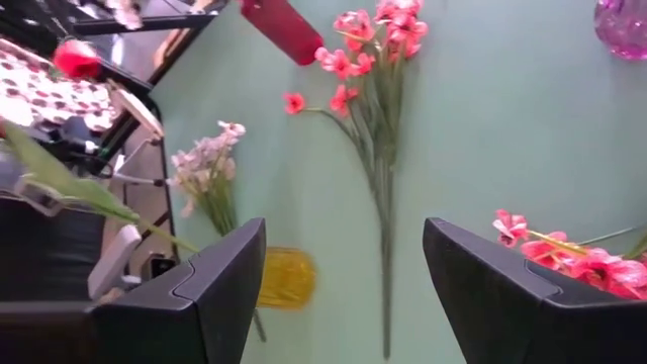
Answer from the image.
wrist cam up-down from the gripper axis to the yellow vase: 157 mm down
the yellow vase left-right relation to gripper: left
forward distance from the jaw tips along the approach axis to the yellow vase: 189 mm
